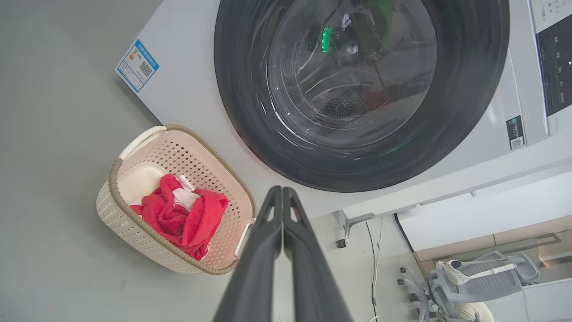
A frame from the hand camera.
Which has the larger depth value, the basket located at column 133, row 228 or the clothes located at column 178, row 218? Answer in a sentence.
Between the clothes located at column 178, row 218 and the basket located at column 133, row 228, the one that lies farther from the camera is the clothes.
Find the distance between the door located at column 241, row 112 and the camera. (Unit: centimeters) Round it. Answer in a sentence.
In camera coordinates, the door located at column 241, row 112 has a depth of 42 cm.
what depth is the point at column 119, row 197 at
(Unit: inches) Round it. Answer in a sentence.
The point at column 119, row 197 sits 11 in from the camera.
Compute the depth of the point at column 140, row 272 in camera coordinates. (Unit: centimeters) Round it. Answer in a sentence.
The point at column 140, row 272 appears at a camera distance of 39 cm.
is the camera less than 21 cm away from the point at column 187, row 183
Nope
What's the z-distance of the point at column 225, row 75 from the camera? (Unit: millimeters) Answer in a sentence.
From the viewpoint of this photo, the point at column 225, row 75 is 396 mm away.
